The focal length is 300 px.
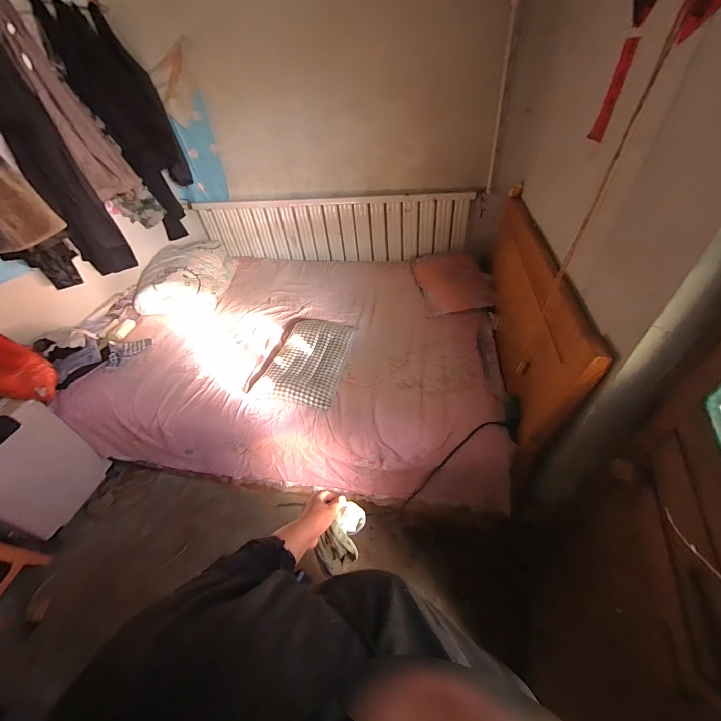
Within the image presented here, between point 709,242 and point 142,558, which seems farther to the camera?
point 142,558

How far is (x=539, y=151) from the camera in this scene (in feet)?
5.097

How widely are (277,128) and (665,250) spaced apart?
1.999 m

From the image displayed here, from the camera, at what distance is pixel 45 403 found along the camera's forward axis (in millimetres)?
1255

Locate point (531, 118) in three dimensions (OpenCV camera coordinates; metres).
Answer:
(0.878, -1.248, 1.565)

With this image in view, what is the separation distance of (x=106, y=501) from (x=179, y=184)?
1.867 meters

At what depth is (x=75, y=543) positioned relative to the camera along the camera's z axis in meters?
1.334

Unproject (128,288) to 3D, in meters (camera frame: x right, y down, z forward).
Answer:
(-1.356, -0.418, 1.775)

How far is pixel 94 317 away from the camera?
5.363 feet

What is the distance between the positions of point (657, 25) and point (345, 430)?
1322 mm

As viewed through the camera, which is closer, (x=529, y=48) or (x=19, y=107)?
(x=19, y=107)

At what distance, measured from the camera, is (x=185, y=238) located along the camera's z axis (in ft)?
6.784

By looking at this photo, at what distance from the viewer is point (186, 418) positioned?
1.273 m

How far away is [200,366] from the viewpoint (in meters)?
1.467

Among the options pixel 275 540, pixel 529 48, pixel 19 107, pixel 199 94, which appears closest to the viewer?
pixel 275 540

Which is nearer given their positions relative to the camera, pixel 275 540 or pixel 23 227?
pixel 275 540

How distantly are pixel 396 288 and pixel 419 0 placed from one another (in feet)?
4.436

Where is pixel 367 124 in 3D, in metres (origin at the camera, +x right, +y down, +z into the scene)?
(0.042, -1.451, 1.867)

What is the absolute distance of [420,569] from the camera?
1.271 m

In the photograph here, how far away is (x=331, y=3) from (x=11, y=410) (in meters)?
2.317

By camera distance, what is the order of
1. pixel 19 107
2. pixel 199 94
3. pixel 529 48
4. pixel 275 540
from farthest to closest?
pixel 199 94, pixel 529 48, pixel 19 107, pixel 275 540

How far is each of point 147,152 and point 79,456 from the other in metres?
1.620

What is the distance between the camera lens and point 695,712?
408 millimetres
